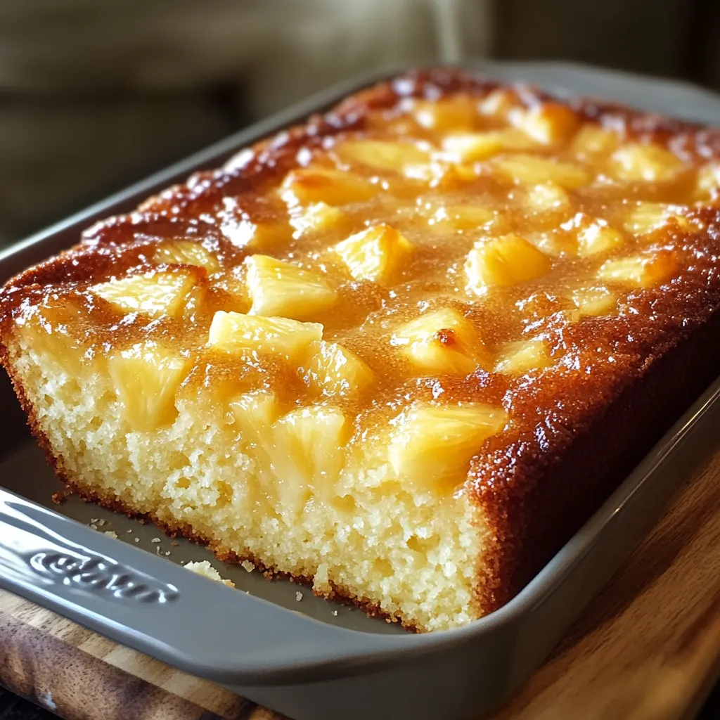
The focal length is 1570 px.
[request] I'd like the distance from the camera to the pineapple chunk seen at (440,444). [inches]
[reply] ~13.8 inches
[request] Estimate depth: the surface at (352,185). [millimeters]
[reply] ~464 millimeters
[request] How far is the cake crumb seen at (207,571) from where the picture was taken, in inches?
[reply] ~15.1 inches
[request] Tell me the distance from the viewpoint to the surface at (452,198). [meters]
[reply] ~0.458 meters
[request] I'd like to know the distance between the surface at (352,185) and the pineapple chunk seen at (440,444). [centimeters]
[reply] ~13.5 centimeters
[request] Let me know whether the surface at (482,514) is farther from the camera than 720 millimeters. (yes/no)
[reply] No
